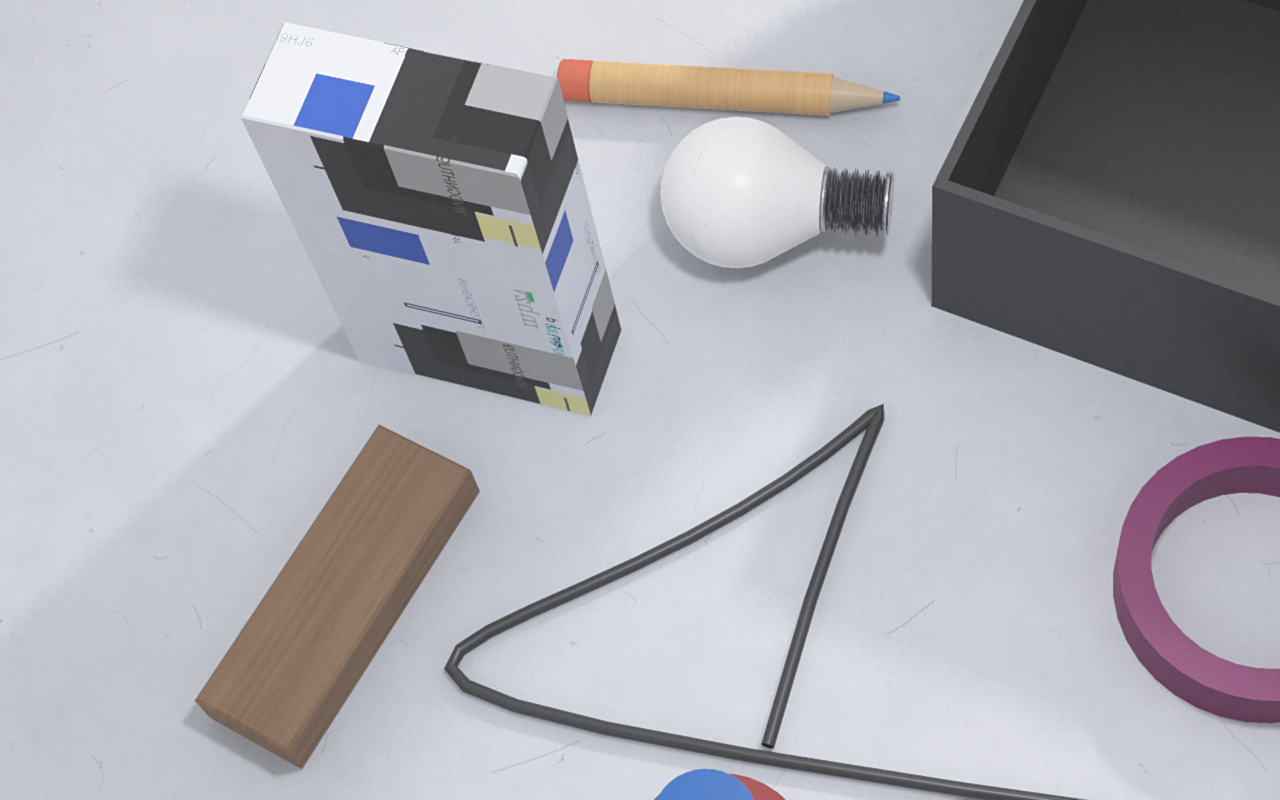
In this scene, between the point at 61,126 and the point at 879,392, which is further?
the point at 61,126

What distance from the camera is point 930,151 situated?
0.899m

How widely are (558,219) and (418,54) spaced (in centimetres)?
7.4

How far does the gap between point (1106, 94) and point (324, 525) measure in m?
0.353

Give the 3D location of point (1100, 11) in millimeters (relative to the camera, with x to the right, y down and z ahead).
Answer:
(188, -158, 916)

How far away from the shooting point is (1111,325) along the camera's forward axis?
0.817 meters

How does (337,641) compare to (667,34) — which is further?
(667,34)

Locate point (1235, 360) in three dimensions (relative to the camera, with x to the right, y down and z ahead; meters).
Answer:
(0.211, -0.014, 0.798)

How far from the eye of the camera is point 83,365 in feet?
2.951

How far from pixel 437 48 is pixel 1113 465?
33.4 cm

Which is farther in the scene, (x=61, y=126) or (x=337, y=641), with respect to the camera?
(x=61, y=126)

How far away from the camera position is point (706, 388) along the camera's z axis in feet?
2.834

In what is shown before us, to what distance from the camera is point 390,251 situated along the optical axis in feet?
2.581

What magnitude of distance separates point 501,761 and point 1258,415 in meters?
0.304

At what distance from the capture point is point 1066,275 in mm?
801

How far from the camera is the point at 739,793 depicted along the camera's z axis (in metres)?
0.629

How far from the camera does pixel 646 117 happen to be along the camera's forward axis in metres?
0.922
